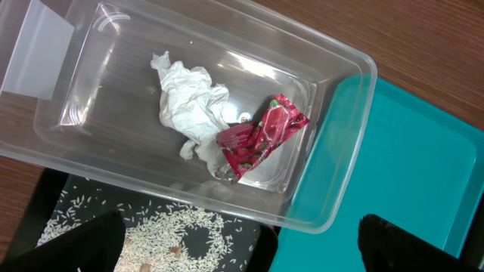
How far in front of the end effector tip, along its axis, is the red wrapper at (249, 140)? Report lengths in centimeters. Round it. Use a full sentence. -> The approach-axis offset between the TCP and the red wrapper at (249, 140) is 19 centimeters.
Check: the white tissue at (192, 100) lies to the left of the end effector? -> yes
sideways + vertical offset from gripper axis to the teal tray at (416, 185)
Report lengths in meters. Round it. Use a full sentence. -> The alignment correction needed for the teal tray at (416, 185) in the tool frame is 0.27 meters to the right and 0.17 meters down.
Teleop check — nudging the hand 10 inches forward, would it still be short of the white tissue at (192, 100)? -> no
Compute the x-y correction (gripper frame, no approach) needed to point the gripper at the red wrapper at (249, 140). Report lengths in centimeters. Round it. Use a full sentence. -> To center the red wrapper at (249, 140) on the tool axis, the gripper moves 1 centimeter to the right and 6 centimeters down.
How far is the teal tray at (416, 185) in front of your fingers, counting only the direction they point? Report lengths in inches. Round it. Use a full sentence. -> To be level with the teal tray at (416, 185), the gripper must still advance 10 inches.
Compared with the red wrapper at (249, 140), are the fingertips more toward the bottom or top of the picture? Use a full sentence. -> The fingertips are nearer the bottom of the picture than the red wrapper at (249, 140).
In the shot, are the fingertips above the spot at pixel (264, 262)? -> Yes.
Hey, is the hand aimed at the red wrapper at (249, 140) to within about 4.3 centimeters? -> no
